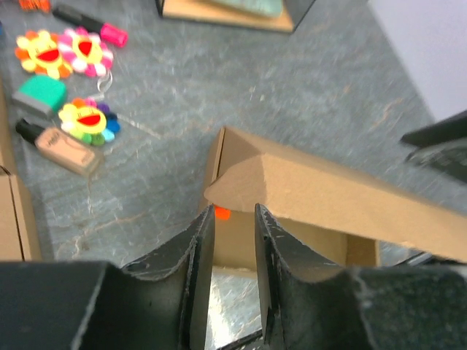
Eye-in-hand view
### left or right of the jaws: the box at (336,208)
It's right for the box at (336,208).

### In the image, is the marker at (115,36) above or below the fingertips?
In the image, the marker at (115,36) is above the fingertips.

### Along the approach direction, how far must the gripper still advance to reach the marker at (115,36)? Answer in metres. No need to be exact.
Roughly 0.36 metres.

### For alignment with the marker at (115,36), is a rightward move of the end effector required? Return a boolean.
false

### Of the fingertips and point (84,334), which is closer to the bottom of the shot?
Point (84,334) is closer to the bottom edge than the fingertips.

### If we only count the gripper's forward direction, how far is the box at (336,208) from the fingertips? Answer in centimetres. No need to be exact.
Something like 4 centimetres.

